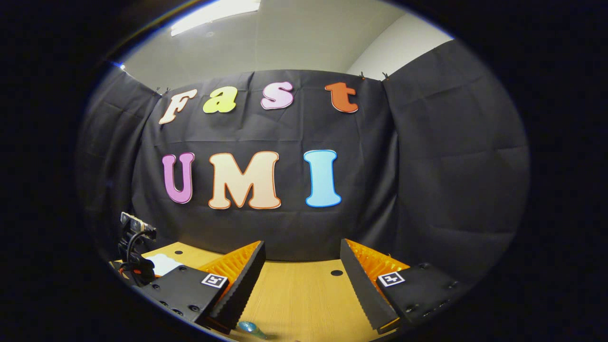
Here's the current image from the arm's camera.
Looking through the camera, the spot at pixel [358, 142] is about 79.3 cm away.
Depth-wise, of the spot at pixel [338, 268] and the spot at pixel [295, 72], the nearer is the spot at pixel [338, 268].
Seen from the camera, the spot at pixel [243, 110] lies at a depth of 75.6 cm.
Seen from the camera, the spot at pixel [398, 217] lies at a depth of 74.9 cm.
